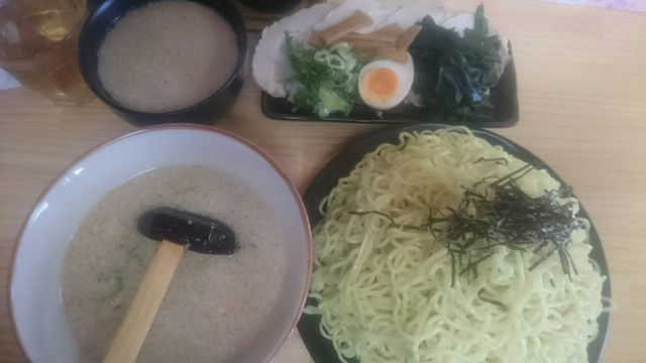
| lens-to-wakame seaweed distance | 674 millimeters |
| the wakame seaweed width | 73 millimeters |
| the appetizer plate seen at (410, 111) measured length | 208 millimeters |
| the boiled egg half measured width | 48 millimeters |
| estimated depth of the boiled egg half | 668 millimeters |
